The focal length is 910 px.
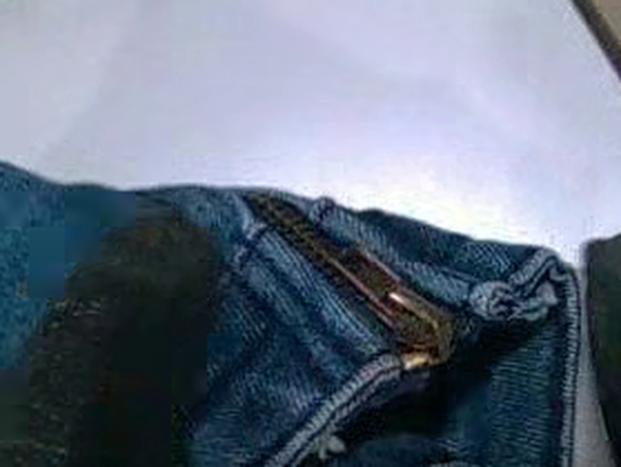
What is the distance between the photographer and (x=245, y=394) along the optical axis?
4.16 inches

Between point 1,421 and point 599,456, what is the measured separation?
0.223ft

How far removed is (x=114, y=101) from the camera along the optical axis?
10.19 inches

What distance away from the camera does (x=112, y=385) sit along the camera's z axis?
7.0 cm

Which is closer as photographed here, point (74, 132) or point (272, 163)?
point (272, 163)

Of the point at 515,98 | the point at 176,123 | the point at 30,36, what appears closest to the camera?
the point at 515,98

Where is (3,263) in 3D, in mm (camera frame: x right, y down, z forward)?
(-43, 4, 129)

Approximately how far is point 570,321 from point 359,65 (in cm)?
10.0

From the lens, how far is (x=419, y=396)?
10.5 cm

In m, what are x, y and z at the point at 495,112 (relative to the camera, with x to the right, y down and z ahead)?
(0.033, -0.022, 0.163)

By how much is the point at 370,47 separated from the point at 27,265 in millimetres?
93

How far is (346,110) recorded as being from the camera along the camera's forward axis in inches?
7.56

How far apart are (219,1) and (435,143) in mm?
90

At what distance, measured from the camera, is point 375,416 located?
0.104m

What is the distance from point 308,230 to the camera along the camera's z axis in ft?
0.387

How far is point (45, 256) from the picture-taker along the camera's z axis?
12.9 cm

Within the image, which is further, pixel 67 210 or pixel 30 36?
pixel 30 36

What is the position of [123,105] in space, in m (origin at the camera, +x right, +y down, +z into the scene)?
(-0.052, -0.036, 0.255)

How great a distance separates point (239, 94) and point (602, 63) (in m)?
0.097

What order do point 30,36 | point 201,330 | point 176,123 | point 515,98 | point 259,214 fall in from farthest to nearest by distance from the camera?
1. point 30,36
2. point 176,123
3. point 515,98
4. point 259,214
5. point 201,330

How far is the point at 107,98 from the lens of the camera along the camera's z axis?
10.31 inches
